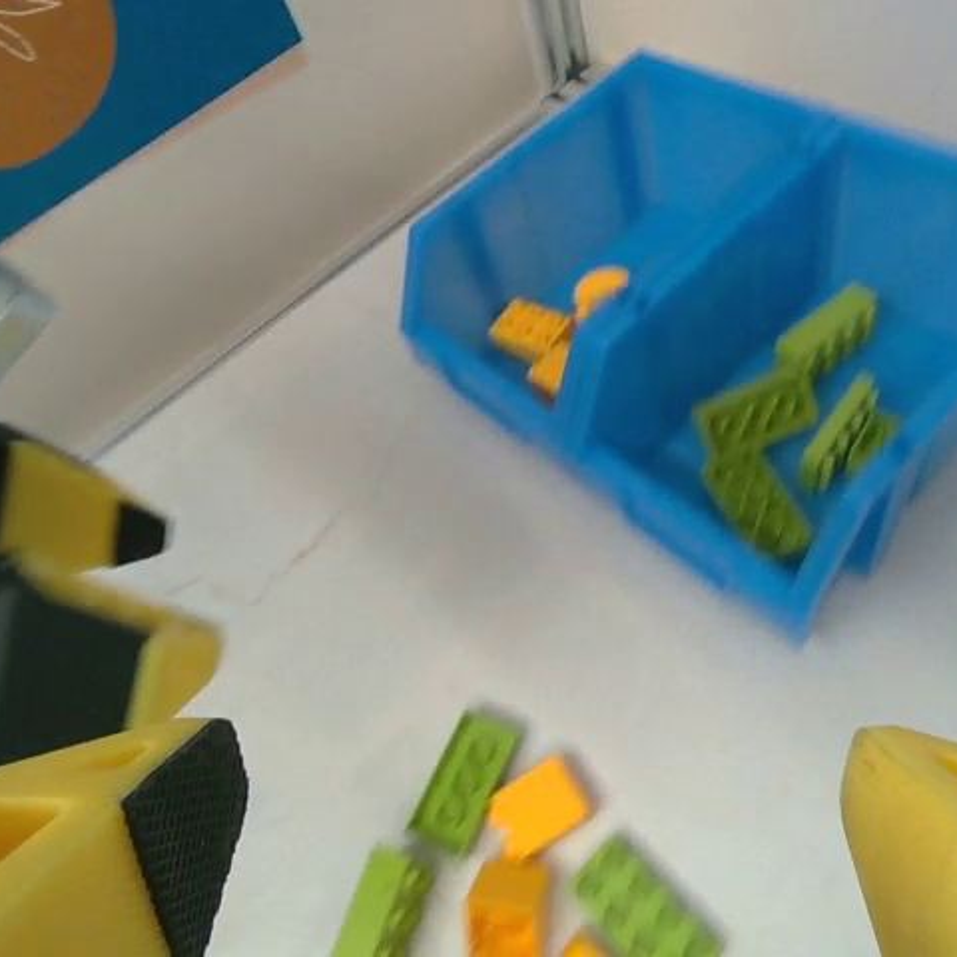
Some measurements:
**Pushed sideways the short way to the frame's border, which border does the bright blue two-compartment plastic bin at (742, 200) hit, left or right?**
right

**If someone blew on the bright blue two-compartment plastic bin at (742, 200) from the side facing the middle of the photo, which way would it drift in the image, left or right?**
right

